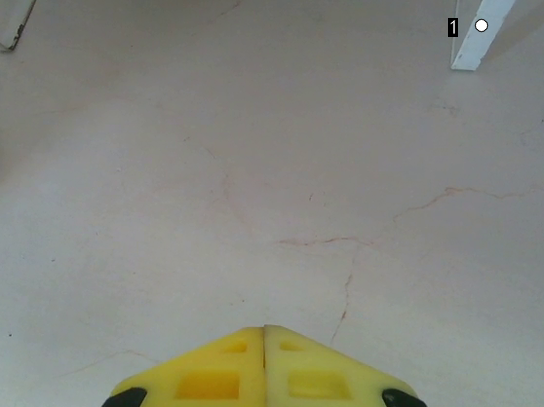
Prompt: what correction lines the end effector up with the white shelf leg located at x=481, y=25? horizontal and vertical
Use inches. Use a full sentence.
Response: Depth aside, aligning with the white shelf leg located at x=481, y=25 needs a move of 3.6 in right and 2.8 in up.

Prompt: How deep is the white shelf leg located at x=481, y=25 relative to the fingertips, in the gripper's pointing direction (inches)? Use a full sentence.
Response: The white shelf leg located at x=481, y=25 lies ahead of the gripper tips, along the gripper axis, by 4.4 in.

